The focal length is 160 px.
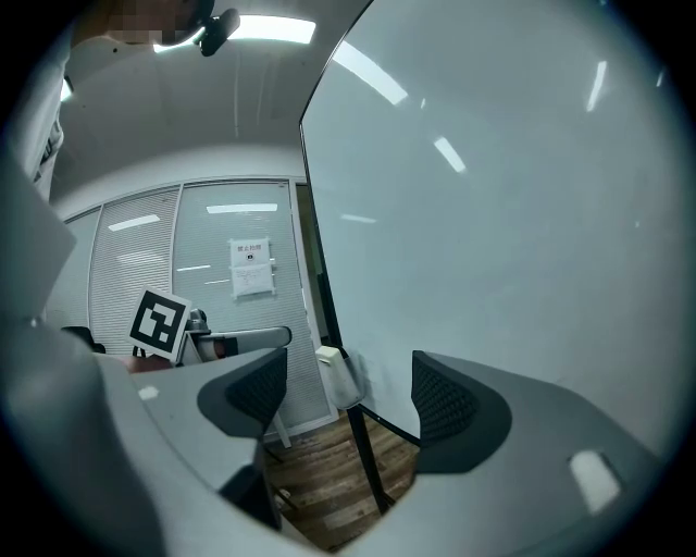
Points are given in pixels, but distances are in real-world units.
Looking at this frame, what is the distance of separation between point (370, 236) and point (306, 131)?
453 millimetres

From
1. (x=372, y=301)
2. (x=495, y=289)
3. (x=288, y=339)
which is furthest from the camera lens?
(x=372, y=301)

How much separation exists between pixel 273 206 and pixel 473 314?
5.346ft

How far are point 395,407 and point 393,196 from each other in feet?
1.035

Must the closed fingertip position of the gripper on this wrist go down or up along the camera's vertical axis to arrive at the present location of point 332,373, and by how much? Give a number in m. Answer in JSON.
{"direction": "down", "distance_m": 0.115}

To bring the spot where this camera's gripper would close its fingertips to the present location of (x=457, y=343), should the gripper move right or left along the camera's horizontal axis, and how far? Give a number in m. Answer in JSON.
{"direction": "right", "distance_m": 0.116}

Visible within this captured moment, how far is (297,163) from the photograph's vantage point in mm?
1546

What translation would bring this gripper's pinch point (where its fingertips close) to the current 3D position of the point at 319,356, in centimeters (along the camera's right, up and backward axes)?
(-4.5, -9.2, -16.9)

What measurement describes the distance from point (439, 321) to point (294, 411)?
1.539 m

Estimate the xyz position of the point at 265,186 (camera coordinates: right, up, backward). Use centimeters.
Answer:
(-79.0, 85.1, -137.3)

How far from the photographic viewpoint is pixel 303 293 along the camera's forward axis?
52.83 inches

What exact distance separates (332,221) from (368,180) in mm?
123

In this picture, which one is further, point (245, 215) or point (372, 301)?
point (245, 215)

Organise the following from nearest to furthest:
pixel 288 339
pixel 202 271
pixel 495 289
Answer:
pixel 495 289 < pixel 288 339 < pixel 202 271

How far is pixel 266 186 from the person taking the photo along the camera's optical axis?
1378 millimetres

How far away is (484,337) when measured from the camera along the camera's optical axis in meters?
0.117

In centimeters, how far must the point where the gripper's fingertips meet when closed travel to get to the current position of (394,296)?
12.4

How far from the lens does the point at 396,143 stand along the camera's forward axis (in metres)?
0.167

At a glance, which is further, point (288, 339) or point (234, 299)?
point (234, 299)

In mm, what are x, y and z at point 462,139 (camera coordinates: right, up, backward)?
(104, 123, -106)

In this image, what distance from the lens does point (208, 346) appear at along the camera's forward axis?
13.5cm

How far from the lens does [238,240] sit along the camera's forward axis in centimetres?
118.5

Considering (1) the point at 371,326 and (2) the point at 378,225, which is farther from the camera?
(1) the point at 371,326

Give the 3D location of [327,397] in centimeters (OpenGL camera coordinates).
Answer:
(-17.9, -106.7, -123.8)

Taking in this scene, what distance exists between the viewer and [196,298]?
3.211ft

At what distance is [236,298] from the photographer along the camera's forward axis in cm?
111.2

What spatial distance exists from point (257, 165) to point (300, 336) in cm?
168.3
